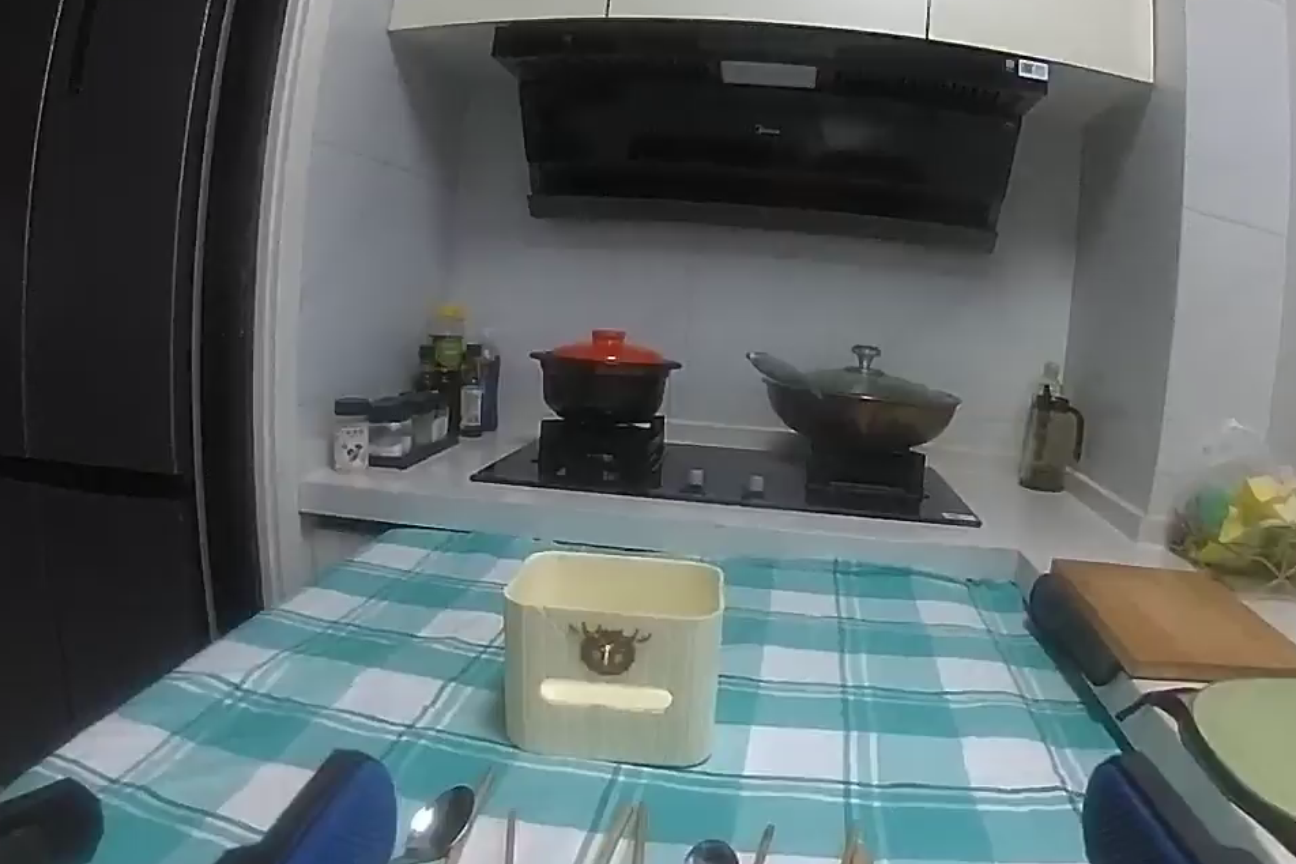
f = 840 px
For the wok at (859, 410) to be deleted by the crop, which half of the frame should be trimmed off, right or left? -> Right
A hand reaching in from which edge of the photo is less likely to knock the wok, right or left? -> Left
